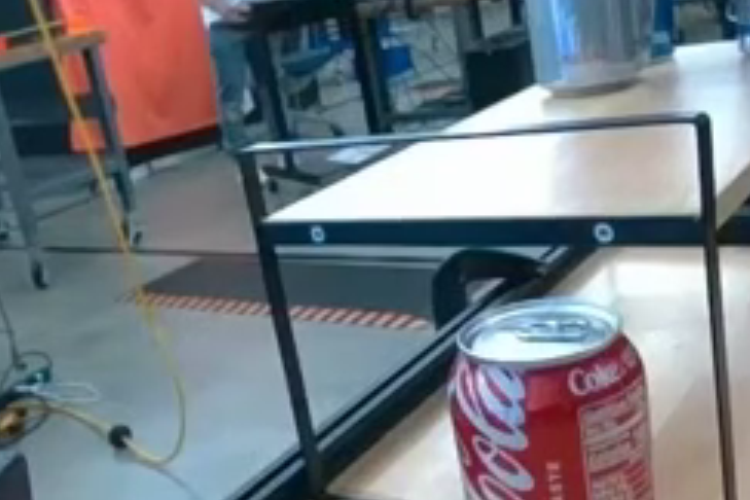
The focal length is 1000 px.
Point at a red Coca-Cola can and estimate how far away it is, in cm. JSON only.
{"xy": [550, 405], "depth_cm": 30.9}
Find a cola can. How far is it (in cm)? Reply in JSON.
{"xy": [587, 1], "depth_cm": 57.4}
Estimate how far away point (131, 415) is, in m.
2.89
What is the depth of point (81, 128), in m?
5.06
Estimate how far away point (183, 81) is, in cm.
507.6
